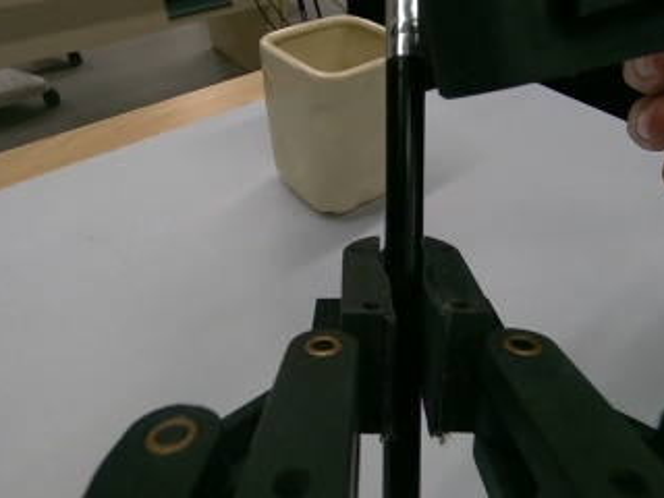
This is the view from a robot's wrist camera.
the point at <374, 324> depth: 3 inches.
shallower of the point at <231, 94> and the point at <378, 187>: The point at <378, 187>.
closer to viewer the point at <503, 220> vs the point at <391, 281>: The point at <391, 281>.
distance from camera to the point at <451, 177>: 14 inches.
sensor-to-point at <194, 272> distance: 11 inches.
